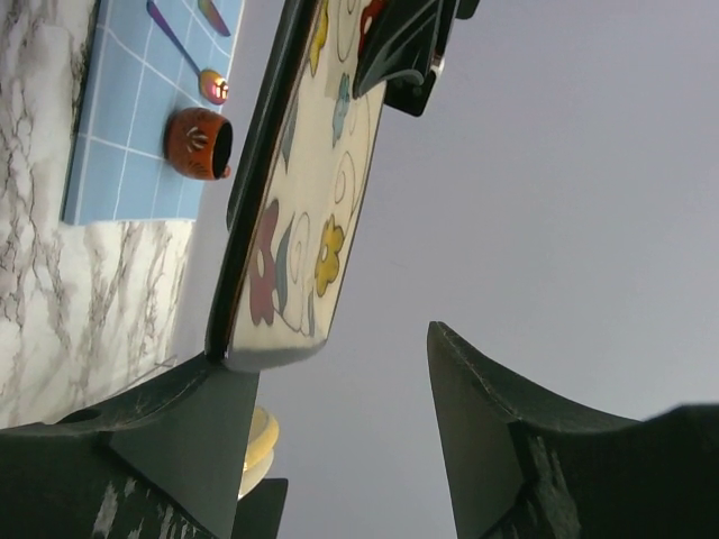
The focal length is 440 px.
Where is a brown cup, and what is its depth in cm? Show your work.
Position in the image: (198, 135)
Edge pixels: (192, 177), (202, 108)
Size in the image = √((202 − 192)² + (177 − 108)²) = 70 px
Actual size ≈ 7.8 cm
Distance = focal length × actual size ÷ size in the image = 440 × 7.8 ÷ 70 = 49.0 cm
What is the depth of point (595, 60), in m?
0.650
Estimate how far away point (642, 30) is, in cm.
64.2
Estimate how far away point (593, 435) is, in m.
0.042
